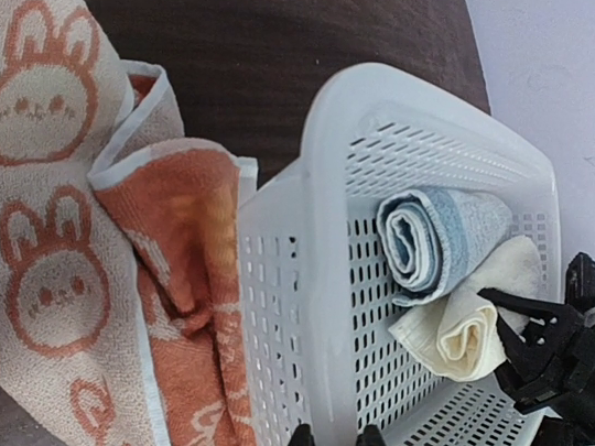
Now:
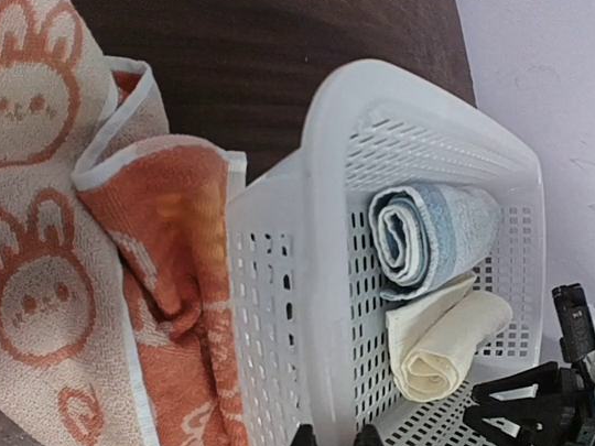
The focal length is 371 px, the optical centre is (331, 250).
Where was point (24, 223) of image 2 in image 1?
[43, 217]
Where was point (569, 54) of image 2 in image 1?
[580, 52]
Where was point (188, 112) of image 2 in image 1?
[203, 113]
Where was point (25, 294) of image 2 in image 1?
[42, 286]
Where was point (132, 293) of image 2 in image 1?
[146, 288]
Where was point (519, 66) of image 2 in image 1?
[531, 66]
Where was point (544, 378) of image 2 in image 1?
moved
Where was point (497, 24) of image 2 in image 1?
[508, 25]
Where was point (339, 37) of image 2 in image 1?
[350, 40]
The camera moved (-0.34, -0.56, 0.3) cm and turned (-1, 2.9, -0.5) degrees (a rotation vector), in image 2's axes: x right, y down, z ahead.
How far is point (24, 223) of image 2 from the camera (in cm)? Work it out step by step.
In image 1: (43, 217)
Lens distortion: too large to triangulate
Depth ≈ 10.0 cm
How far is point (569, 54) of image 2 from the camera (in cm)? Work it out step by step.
In image 1: (580, 52)
Lens distortion: too large to triangulate
Depth ≈ 42.9 cm
